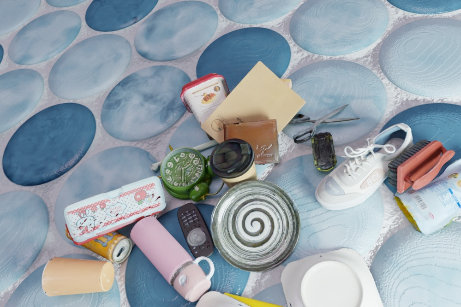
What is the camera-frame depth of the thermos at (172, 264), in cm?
84.9
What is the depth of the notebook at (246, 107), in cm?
97.3
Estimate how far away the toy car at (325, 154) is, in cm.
92.6
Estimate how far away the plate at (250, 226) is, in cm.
83.9
